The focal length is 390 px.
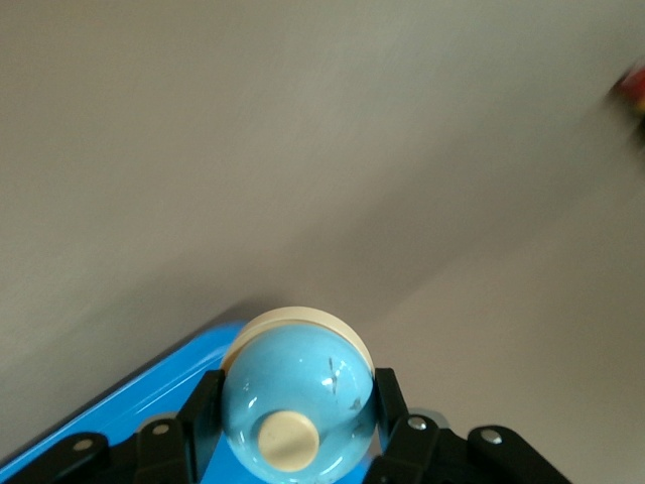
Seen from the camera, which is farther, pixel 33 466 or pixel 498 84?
pixel 498 84

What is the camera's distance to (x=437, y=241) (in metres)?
0.274

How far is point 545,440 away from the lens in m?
0.309

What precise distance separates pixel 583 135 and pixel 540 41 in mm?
74

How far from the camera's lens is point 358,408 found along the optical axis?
131 mm

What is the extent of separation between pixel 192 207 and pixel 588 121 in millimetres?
287

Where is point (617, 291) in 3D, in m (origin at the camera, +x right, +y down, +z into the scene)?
(0.231, 0.038, 0.305)

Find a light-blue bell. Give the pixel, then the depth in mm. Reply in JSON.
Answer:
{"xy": [298, 387], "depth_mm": 126}

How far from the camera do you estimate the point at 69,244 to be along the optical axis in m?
0.232

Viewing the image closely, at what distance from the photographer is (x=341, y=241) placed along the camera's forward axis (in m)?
0.262

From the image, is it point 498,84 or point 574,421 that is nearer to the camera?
point 498,84

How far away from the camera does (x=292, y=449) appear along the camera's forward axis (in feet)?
0.399

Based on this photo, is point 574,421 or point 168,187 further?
point 574,421

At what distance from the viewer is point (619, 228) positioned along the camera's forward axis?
0.299 m

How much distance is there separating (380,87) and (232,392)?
207 mm

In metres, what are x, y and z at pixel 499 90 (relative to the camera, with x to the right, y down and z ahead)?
(0.122, -0.107, 0.270)

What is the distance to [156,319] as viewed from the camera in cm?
24.5

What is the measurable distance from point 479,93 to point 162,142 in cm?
21.1
